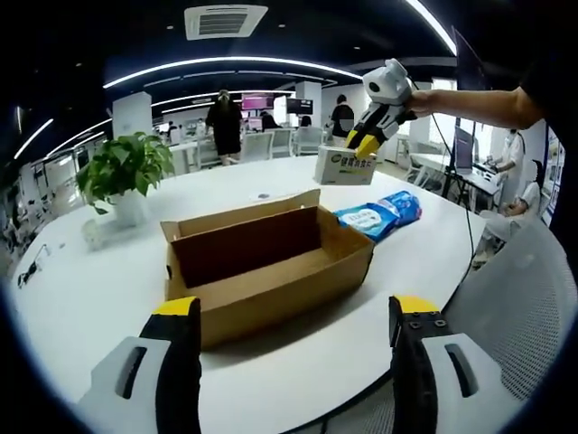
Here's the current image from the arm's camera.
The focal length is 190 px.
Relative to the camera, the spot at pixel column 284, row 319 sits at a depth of 232mm.
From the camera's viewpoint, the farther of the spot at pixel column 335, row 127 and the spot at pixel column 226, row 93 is the spot at pixel column 335, row 127.
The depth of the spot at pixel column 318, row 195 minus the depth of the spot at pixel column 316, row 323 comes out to 148mm.
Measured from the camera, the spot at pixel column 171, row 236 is 294mm away.
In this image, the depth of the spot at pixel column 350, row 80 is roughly 5184mm.
